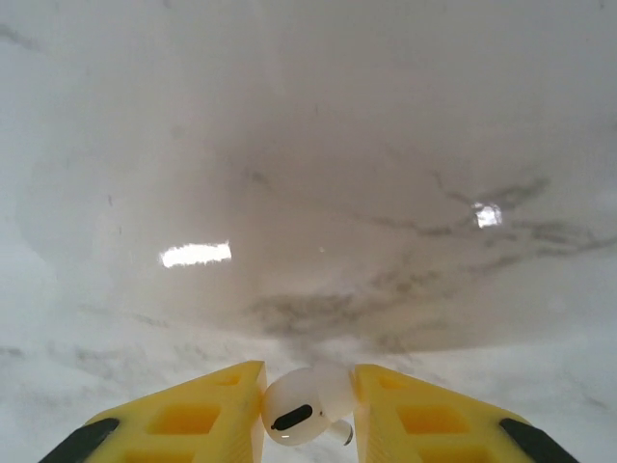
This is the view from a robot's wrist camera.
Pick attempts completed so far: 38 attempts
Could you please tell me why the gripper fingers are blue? They're actually yellow, not blue.
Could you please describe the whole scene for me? A pair of yellow gripper fingers with dark parts at their outer ends holds a small glossy white item at the bottom of the view. Behind it is a shiny, pale marble-patterned surface with grey and brownish veins. Two bright reflections of light show on the surface.
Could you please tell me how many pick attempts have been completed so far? So far, 38 pick attempts have been completed.
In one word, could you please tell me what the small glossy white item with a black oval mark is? Earbud
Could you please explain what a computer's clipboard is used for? It temporarily holds copied or cut content so that it can be pasted elsewhere.
How far away from the viewer does the point at <428, 269> sit? Answer in a sentence. Its depth is about 8.5 cm.
